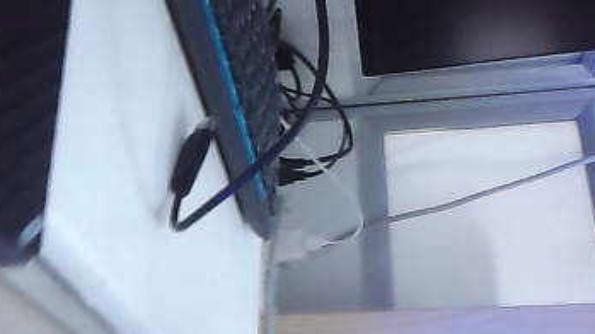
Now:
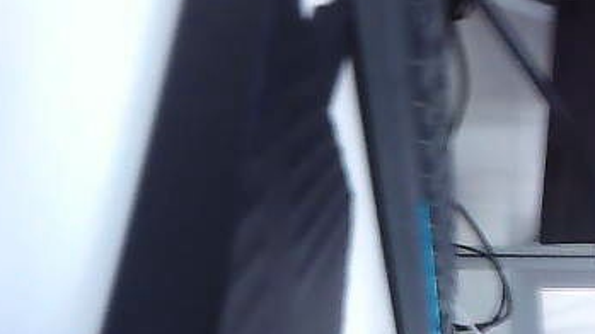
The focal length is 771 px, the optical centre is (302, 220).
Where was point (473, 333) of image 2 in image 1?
[319, 169]
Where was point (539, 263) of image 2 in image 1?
[382, 110]
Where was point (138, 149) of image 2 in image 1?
out of view
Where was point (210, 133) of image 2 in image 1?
out of view
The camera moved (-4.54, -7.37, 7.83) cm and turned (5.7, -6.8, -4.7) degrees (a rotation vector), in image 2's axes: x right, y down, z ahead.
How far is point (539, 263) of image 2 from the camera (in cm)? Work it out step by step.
Same point in image 1: (382, 110)
Lens distortion: small
Corrected for the turn = (382, 110) rotated by (-5.7, 6.8, 4.7) degrees = (481, 197)
Disparity in y = 197 - 263 = -66 px
Pixels from centre = 197 - 220 = -23 px
Depth = (focal length × move down - pixels from centre × move ahead) / disparity = (771 × (-7.37) - (-23) × 7.83) / (-66) = (-5682.27 - (-180.09)) / (-66) = -5502.18 / (-66) = 83.4 cm
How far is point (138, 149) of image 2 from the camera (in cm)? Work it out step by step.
Same point in image 1: out of view, so can't triangulate
Depth ≈ 8.8 cm
